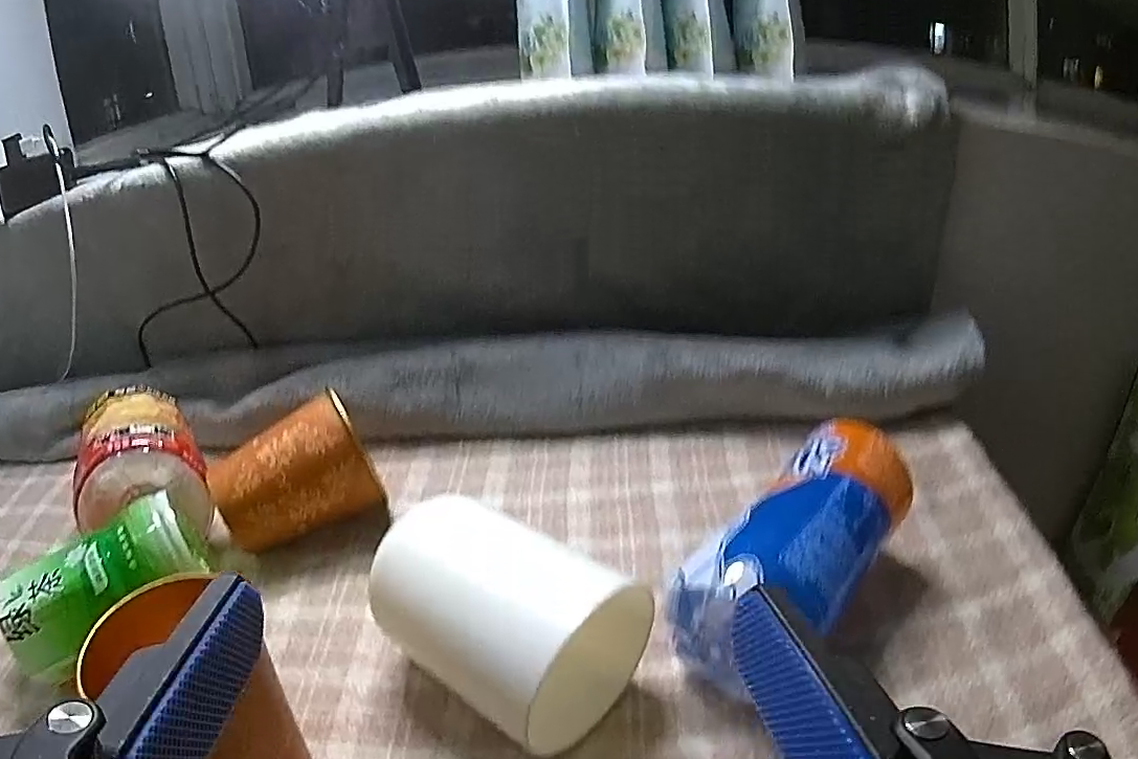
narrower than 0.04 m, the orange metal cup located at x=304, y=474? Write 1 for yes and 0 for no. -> 0
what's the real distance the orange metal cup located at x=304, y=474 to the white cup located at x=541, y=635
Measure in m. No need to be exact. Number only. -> 0.17
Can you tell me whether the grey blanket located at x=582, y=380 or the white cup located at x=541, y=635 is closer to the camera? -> white cup
